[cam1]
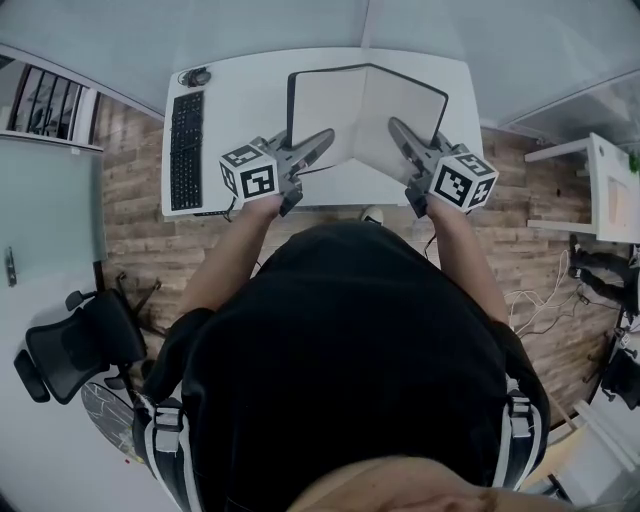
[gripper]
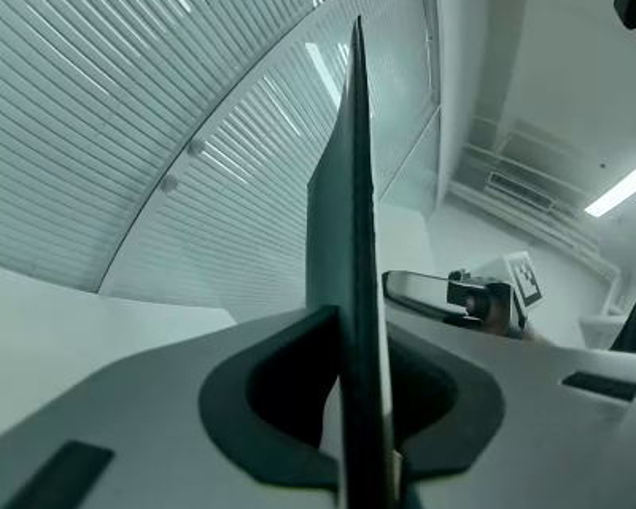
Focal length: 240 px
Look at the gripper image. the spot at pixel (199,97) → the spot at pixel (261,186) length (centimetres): 36.2
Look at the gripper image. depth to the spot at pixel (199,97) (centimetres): 46.4
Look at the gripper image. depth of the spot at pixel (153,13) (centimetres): 27.2
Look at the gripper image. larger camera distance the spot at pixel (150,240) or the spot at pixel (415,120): spot at pixel (415,120)
